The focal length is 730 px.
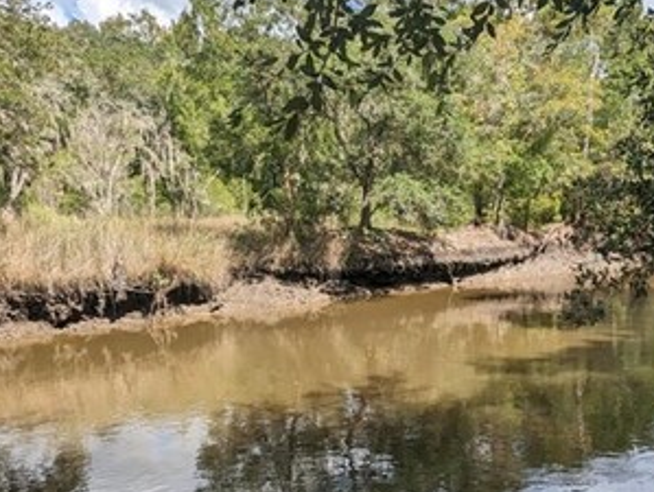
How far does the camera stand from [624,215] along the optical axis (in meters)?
5.08

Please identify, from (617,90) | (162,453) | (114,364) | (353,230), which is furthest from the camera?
(353,230)

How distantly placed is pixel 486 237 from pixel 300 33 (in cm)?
2759

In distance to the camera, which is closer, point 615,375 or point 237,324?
point 615,375

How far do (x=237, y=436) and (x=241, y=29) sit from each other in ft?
48.6

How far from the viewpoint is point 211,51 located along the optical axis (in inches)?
935

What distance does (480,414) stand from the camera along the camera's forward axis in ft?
35.3

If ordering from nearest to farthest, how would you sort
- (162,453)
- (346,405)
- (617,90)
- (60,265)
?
(617,90)
(162,453)
(346,405)
(60,265)

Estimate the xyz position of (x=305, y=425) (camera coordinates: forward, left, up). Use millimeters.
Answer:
(10653, 300, -2650)

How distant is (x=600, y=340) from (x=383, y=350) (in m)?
4.78

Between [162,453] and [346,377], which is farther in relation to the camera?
[346,377]

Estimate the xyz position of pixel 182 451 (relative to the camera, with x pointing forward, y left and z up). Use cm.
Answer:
(971, 187, -273)

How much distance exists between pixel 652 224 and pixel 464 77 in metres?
20.1

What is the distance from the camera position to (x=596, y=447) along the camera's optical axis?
8.92 metres

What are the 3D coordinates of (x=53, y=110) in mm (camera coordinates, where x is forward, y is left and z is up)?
(18341, 6156, 2993)

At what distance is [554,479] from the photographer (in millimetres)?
7955

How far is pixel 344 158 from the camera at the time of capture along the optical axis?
22788mm

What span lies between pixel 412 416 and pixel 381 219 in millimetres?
15538

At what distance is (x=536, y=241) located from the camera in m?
30.0

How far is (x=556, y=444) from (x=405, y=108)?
14.2m

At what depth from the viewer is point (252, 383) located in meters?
13.2

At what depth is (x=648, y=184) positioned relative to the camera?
4845 mm

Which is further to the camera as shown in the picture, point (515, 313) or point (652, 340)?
point (515, 313)
